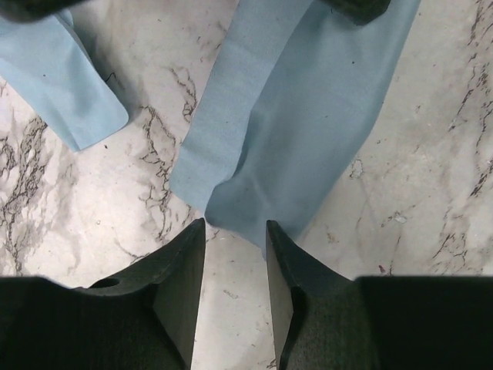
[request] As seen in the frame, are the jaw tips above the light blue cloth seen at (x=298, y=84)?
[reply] no
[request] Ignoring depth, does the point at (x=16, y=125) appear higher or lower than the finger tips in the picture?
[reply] higher
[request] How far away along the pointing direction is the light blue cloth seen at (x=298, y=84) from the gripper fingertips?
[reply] 0.039m
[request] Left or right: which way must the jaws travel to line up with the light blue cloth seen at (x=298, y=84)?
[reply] right
